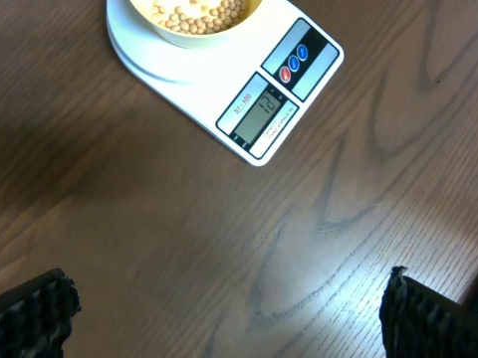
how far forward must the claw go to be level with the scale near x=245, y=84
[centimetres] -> ~24.6 cm
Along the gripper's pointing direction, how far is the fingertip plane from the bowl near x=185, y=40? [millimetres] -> ~210 mm
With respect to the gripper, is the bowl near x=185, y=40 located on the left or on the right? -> left
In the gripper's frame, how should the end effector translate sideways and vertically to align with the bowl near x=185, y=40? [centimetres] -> left 3.7 cm, up 5.9 cm
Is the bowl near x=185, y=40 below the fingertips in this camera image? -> no
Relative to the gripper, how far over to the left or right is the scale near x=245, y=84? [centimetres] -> right 1.3 cm
